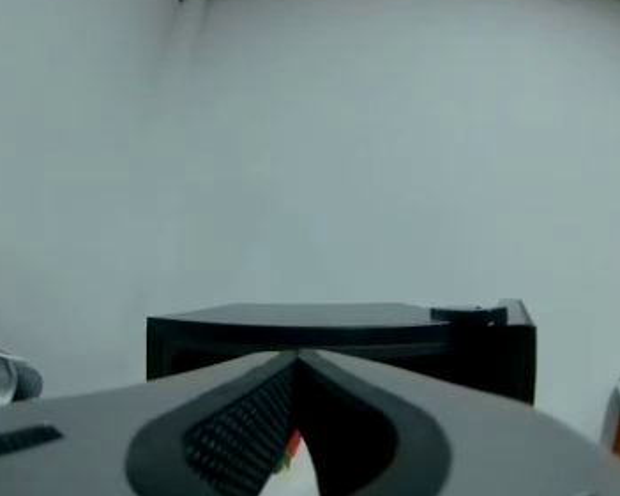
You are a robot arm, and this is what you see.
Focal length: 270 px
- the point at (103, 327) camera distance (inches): 32
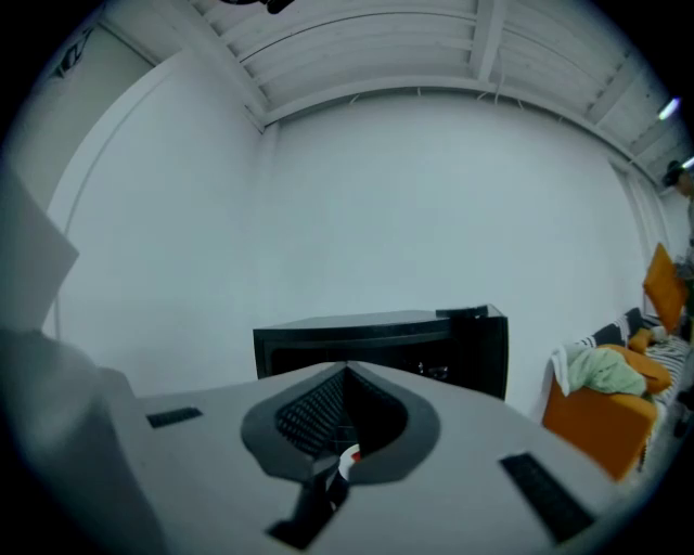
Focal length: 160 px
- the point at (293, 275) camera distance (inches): 37
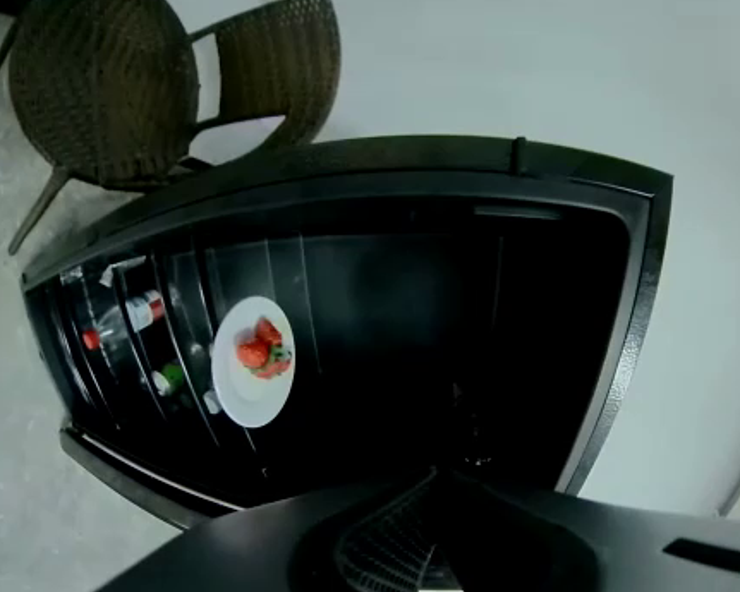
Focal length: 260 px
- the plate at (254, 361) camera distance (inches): 11
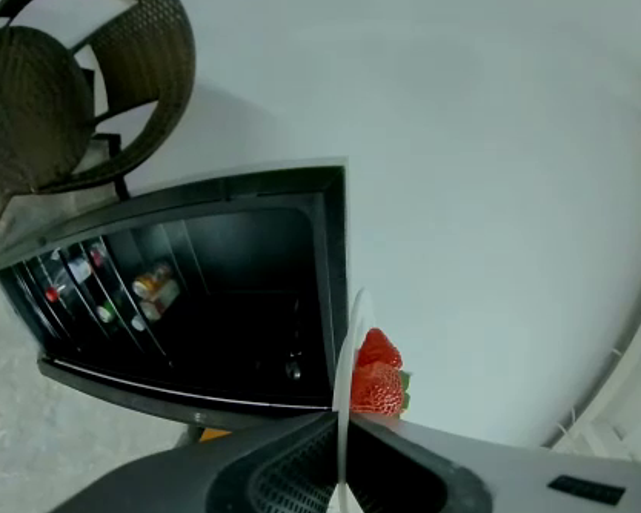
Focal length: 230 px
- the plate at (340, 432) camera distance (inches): 3
